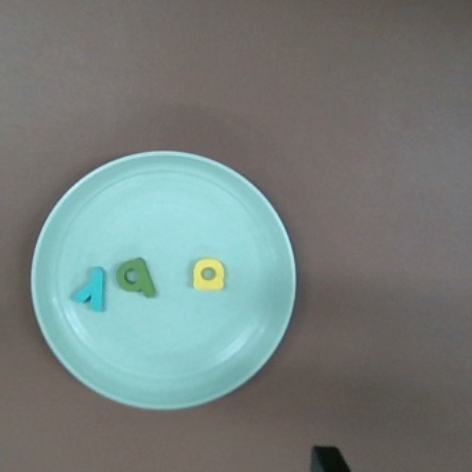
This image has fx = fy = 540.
With the gripper opened to 37 centimetres, will the blue plate fit between the fingers? Format: JSON
Answer: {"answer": true}
